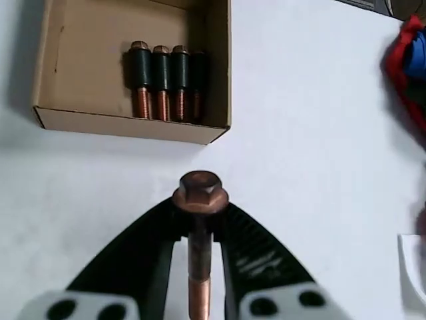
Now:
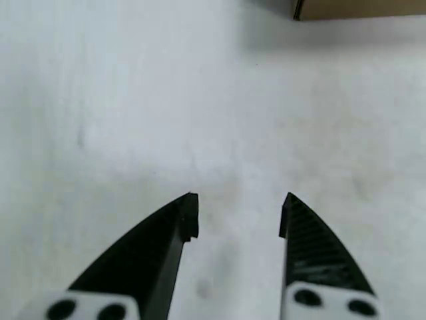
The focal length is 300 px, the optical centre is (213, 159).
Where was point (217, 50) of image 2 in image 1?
out of view
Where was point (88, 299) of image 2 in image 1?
on the gripper
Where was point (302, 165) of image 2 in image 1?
[38, 240]
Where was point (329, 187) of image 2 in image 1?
[55, 255]
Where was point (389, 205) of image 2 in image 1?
hidden
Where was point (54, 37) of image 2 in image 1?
out of view
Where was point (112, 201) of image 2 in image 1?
out of view
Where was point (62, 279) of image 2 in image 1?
out of view
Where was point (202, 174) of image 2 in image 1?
out of view
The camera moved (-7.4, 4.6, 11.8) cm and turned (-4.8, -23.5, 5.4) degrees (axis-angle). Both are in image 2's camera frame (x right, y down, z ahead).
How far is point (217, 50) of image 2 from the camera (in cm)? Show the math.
Match in image 1: out of view, so can't triangulate
Estimated depth ≈ 17.9 cm
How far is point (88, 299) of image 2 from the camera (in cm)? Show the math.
Match in image 1: it moves with the camera, so can't triangulate
Estimated depth ≈ 7.5 cm
